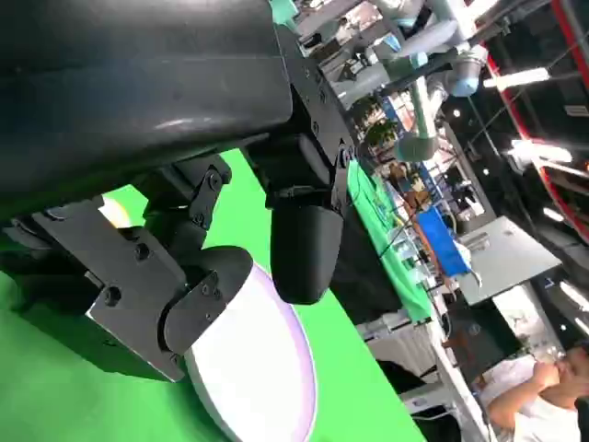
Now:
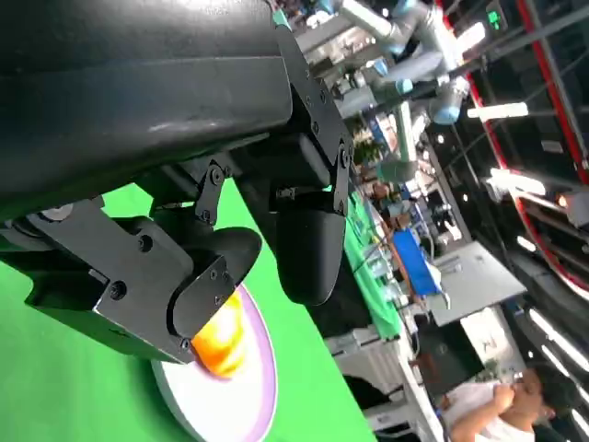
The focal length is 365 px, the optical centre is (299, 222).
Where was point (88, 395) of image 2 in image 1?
[126, 408]
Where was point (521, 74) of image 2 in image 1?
[538, 37]
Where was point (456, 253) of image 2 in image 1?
[482, 230]
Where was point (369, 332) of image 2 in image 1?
[399, 317]
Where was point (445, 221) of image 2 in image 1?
[466, 197]
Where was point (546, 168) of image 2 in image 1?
[571, 134]
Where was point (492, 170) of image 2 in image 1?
[514, 141]
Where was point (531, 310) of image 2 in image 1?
[562, 283]
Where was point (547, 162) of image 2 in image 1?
[571, 128]
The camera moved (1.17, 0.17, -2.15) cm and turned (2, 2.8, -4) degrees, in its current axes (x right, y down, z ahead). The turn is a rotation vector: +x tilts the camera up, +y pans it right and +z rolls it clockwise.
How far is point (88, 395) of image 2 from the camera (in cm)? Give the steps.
Match in image 1: (126, 408)
Lens distortion: small
Corrected for the turn = (126, 408) rotated by (-2, -2.8, 4) degrees = (86, 416)
Shift in y = 416 - 395 = 21 px
Pixels from centre = 416 - 222 = 194 px
Depth = (focal length · move down - pixels from centre · move ahead) / shift = (365 · 0.17 - 194 · (-2.15)) / 21 = (62.05 - (-417.1)) / 21 = 479.15 / 21 = 22.8 cm
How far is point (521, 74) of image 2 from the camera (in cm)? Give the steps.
Match in image 1: (538, 37)
Lens distortion: small
Corrected for the turn = (538, 37) rotated by (-2, -2.8, 4) degrees = (521, 74)
Shift in x = 521 - 521 = 0 px, too small to triangulate
Depth by eye ≈ 416.9 cm
